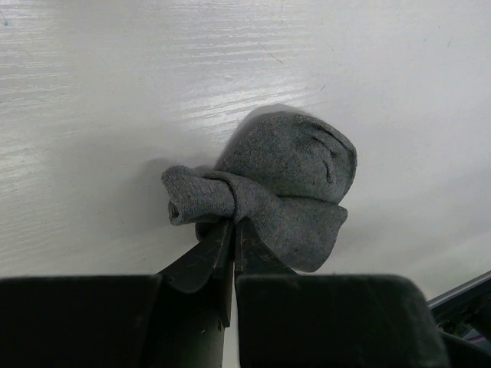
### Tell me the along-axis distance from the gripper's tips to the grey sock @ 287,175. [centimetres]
1.9

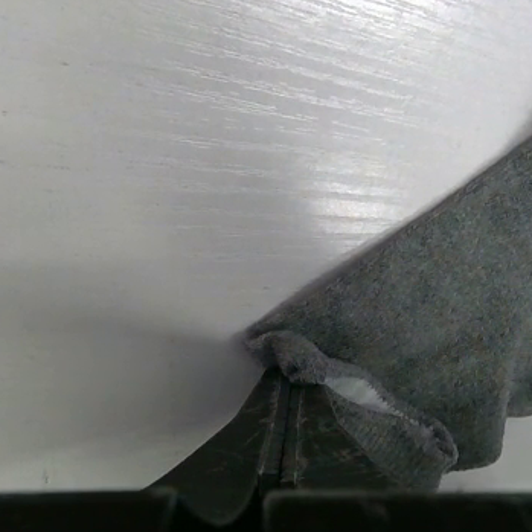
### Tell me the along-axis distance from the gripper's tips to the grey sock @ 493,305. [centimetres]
2.4

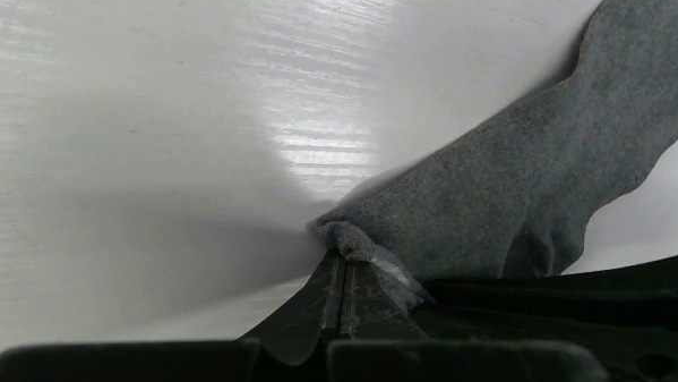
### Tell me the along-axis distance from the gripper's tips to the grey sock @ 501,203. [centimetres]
2.5

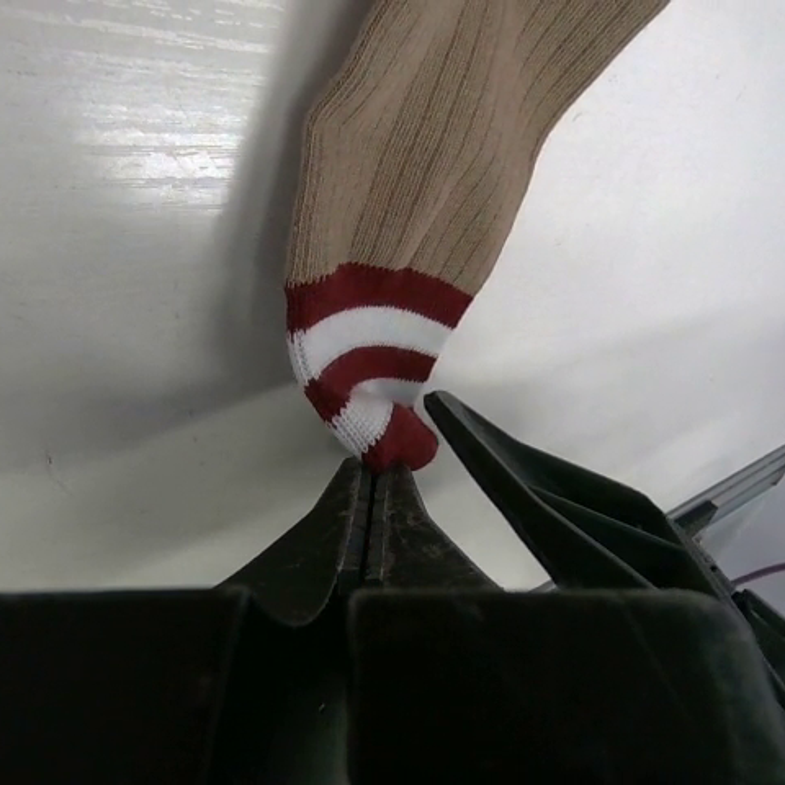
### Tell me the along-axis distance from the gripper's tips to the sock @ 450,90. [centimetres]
5.9

